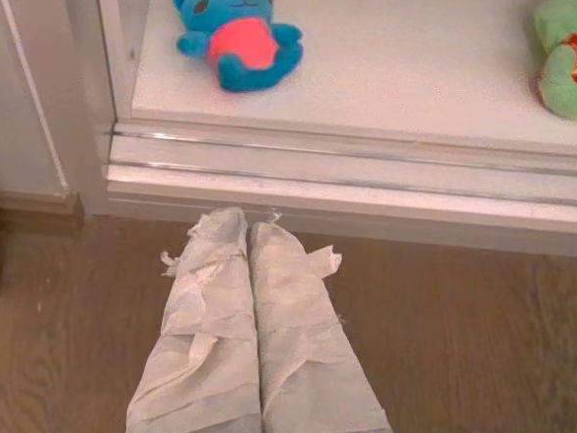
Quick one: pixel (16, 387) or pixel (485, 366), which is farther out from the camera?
pixel (485, 366)

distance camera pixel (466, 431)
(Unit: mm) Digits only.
745

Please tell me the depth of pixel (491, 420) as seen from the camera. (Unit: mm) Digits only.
756

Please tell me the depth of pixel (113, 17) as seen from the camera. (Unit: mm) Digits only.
667

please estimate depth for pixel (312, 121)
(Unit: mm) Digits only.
818

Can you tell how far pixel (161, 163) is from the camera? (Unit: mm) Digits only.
772

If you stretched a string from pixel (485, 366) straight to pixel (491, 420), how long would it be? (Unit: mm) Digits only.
63

